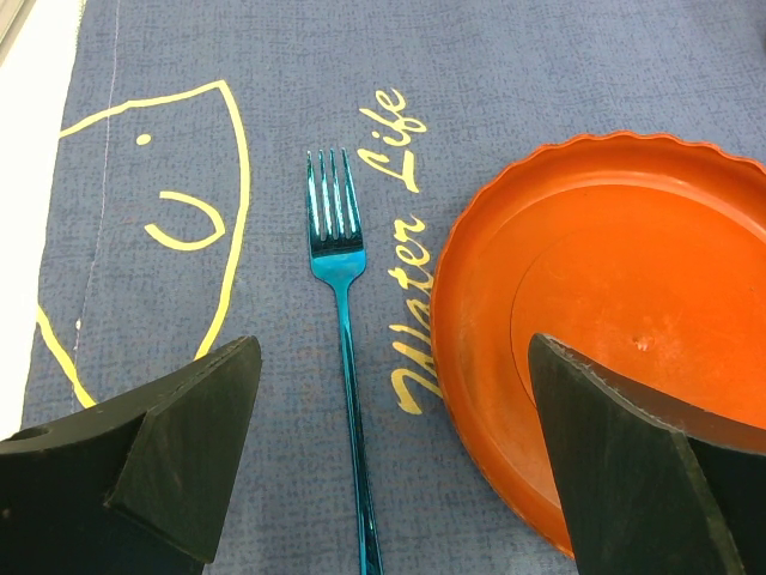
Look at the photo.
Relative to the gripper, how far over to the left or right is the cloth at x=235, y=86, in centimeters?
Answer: Left: 8.1 centimeters.
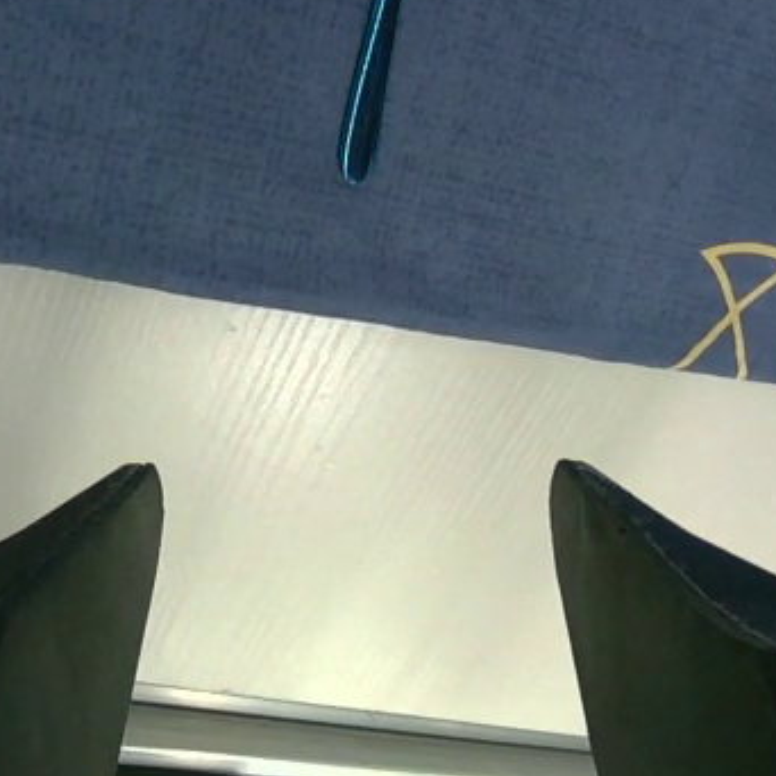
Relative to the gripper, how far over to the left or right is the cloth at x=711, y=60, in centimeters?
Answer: Right: 11.0 centimeters.
